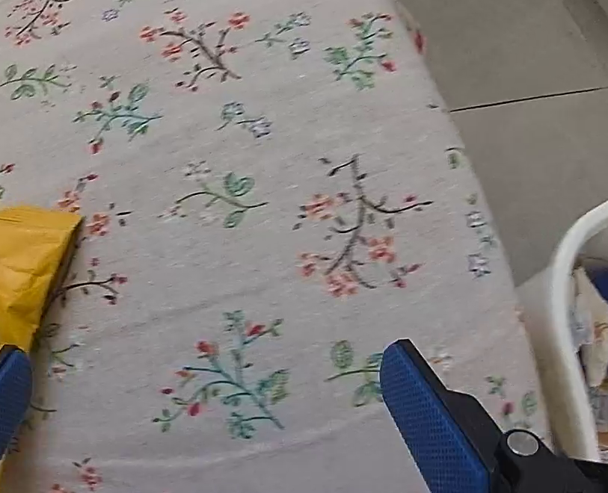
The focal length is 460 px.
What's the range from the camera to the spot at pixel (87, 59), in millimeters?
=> ~201 mm
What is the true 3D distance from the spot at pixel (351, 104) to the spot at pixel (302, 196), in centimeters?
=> ~4.7 cm
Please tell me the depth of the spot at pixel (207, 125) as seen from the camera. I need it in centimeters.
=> ~18.9 cm
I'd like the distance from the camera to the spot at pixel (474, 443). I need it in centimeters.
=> ~8.0 cm
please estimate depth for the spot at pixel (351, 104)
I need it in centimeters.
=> ~19.0 cm
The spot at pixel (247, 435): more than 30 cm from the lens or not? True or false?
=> false
